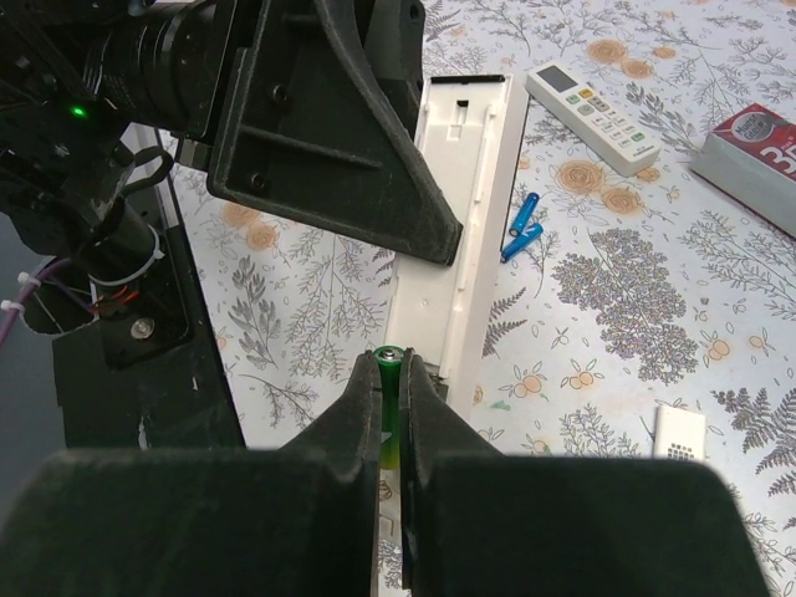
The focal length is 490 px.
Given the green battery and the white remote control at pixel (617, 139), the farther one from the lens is the white remote control.
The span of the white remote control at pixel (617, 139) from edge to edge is 0.037 m.
